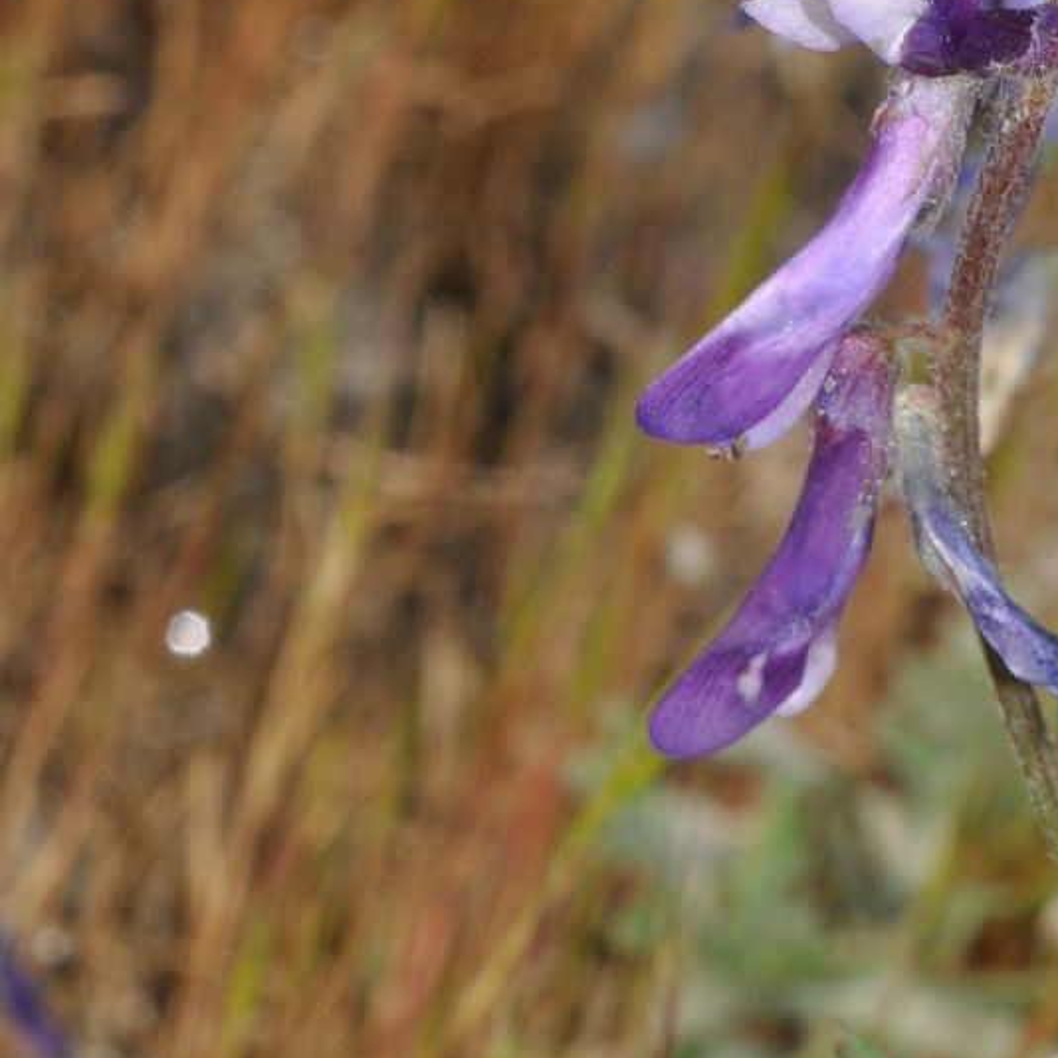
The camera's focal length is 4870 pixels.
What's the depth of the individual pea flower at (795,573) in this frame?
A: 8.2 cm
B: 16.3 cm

B

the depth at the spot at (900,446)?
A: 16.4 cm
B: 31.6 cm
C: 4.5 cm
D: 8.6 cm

A

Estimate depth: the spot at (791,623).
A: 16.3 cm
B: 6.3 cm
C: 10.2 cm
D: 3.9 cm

A

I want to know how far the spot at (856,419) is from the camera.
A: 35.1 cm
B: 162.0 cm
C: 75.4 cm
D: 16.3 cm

D

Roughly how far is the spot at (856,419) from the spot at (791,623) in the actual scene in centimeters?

0.7 cm

